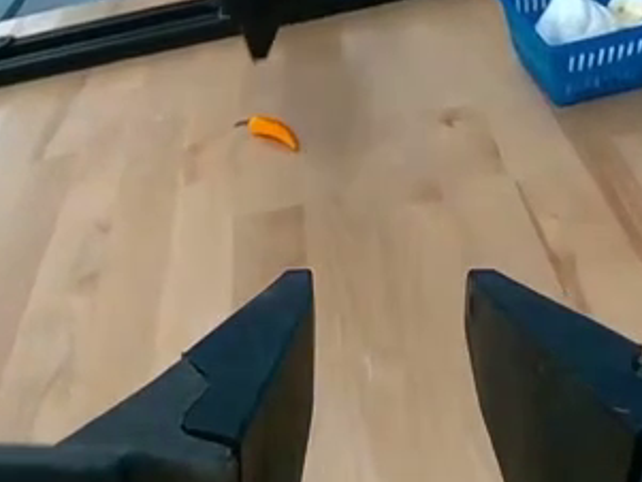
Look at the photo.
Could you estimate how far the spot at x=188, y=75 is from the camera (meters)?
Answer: 0.643 m
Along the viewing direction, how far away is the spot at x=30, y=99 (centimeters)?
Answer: 66.9 cm
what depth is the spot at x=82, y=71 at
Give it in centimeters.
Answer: 69.2 cm
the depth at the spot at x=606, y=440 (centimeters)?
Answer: 6.5 cm
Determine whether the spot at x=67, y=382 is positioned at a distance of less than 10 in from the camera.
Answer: No
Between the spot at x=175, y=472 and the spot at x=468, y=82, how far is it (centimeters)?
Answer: 53.0 cm
